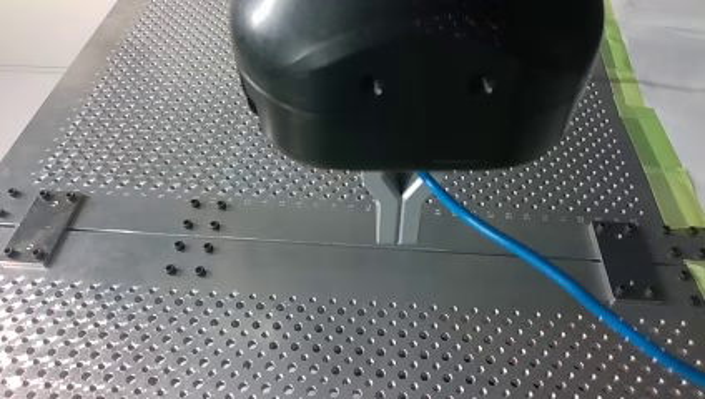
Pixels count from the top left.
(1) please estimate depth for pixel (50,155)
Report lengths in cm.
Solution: 62.6 cm
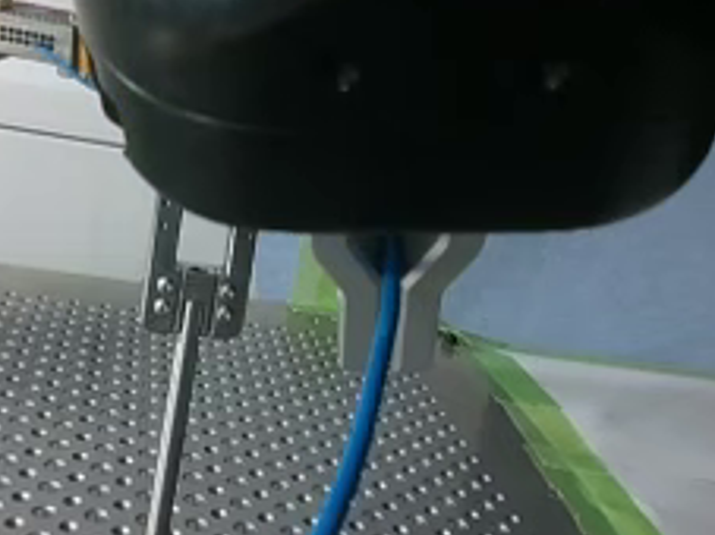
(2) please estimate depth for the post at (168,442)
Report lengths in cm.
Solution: 30.2 cm
